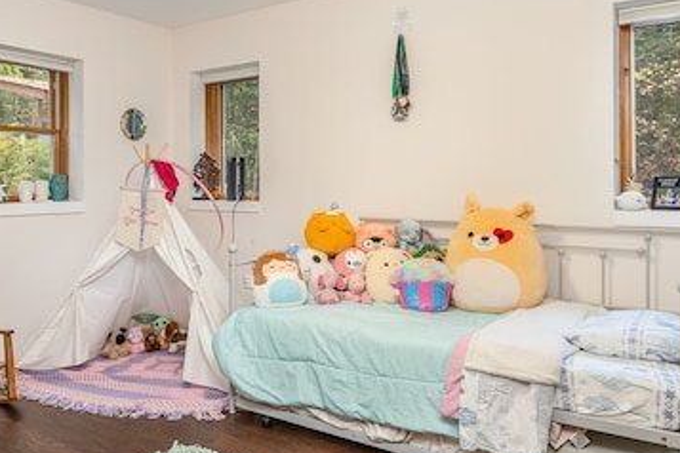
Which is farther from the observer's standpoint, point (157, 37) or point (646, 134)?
point (157, 37)

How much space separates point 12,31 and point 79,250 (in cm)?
154

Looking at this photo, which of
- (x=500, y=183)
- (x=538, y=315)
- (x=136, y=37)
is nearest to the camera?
(x=538, y=315)

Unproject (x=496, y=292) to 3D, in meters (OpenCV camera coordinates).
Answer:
(0.73, 0.30, 3.00)

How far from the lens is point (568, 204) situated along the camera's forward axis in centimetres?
320

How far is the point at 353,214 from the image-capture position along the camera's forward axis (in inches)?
153

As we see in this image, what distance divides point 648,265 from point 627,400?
102cm

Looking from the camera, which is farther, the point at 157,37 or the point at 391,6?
the point at 157,37

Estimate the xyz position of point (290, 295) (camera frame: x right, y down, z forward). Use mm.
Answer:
(-276, 364, 3196)

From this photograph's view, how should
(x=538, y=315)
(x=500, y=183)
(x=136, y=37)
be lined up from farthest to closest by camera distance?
(x=136, y=37), (x=500, y=183), (x=538, y=315)

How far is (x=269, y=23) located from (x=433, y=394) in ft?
9.20

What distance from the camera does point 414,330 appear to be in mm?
2714

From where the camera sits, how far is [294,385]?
113 inches

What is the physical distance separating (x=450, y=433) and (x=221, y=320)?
1.59 metres

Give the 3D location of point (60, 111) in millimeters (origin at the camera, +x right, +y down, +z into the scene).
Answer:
(-2030, -835, 4048)

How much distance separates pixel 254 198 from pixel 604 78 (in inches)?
95.3

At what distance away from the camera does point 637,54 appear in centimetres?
315

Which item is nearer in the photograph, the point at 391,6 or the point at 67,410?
the point at 67,410

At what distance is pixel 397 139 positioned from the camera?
369 centimetres

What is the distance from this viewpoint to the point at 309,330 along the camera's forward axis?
9.37 ft

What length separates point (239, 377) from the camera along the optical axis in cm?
299

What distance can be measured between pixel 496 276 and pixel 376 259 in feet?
2.13

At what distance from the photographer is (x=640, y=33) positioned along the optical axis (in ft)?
10.3
